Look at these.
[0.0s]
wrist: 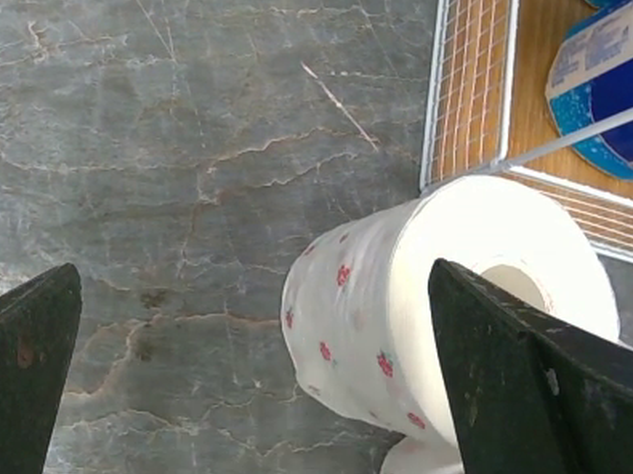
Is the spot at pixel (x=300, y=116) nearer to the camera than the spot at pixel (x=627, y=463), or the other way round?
spot at pixel (x=627, y=463)
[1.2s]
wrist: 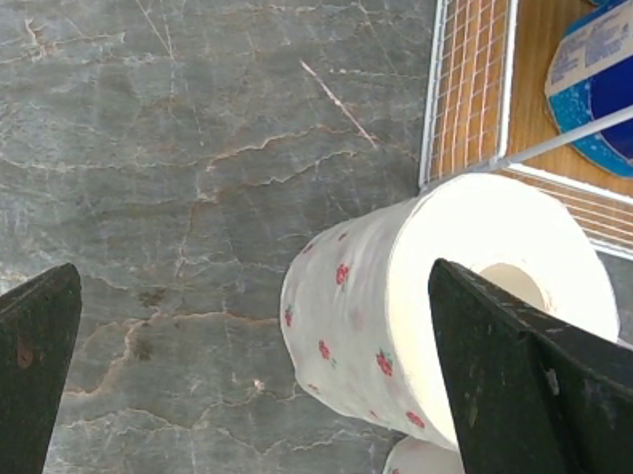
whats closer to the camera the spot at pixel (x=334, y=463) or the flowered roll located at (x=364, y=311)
flowered roll located at (x=364, y=311)
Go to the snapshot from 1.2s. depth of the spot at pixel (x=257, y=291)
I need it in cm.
33.6
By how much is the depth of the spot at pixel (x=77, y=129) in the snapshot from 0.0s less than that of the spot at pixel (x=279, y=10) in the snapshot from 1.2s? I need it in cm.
5.1
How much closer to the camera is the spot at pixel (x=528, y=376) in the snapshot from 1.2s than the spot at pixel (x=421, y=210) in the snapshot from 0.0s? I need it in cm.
14.9
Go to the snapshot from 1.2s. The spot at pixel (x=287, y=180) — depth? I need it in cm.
35.1
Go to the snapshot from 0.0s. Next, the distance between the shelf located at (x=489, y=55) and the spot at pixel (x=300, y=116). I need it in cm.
10.8
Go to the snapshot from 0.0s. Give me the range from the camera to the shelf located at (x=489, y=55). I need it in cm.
34.4
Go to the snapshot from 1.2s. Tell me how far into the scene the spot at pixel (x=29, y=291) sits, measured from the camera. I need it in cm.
12.3
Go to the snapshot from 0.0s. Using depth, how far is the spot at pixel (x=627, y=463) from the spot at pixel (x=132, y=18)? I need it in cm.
32.6
